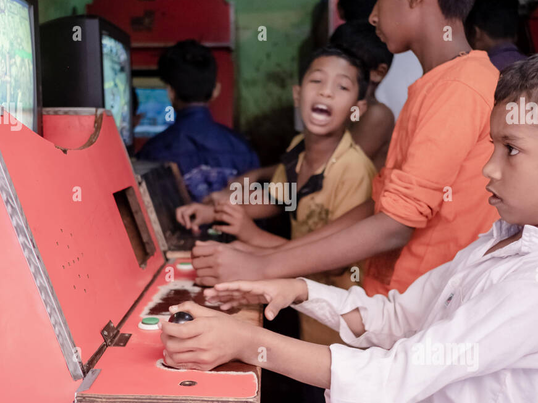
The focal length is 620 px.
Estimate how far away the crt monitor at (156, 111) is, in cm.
376.0
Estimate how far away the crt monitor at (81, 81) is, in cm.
187.2
